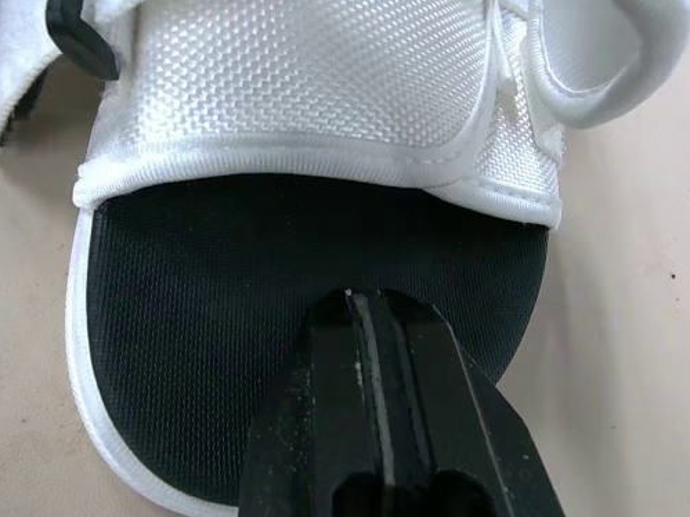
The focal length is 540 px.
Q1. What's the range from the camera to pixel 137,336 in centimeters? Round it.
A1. 8

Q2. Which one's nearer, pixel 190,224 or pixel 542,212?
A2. pixel 190,224

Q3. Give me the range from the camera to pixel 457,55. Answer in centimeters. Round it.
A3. 10

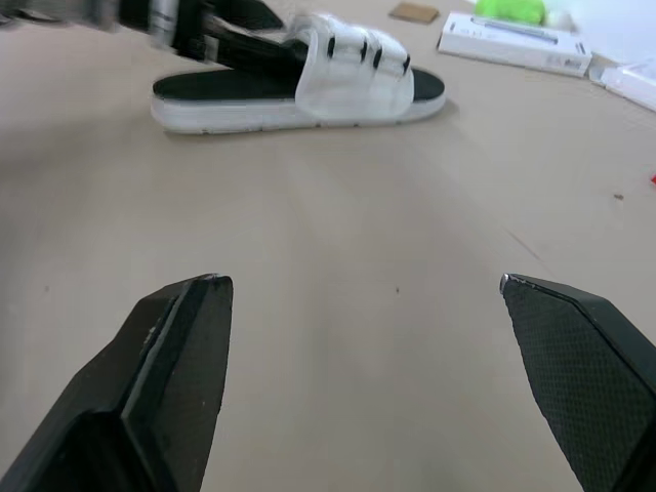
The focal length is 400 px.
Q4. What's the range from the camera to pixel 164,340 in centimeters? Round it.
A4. 6

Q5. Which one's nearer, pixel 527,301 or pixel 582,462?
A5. pixel 582,462

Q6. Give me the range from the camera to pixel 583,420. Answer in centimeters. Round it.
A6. 7

